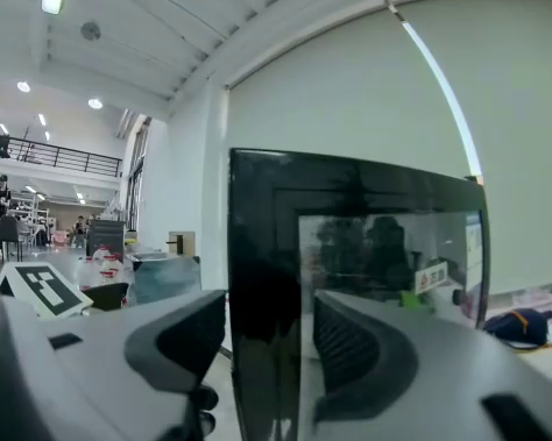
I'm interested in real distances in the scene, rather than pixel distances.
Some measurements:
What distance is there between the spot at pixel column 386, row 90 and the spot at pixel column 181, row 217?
Around 193.5 cm.
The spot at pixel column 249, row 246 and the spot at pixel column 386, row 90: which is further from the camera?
I'd go with the spot at pixel column 386, row 90.
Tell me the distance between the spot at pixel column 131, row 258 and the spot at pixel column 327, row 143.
About 151.6 cm apart.
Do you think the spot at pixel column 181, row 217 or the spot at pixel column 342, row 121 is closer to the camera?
I'd say the spot at pixel column 342, row 121.
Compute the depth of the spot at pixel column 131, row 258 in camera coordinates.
Close to 100.7 cm.
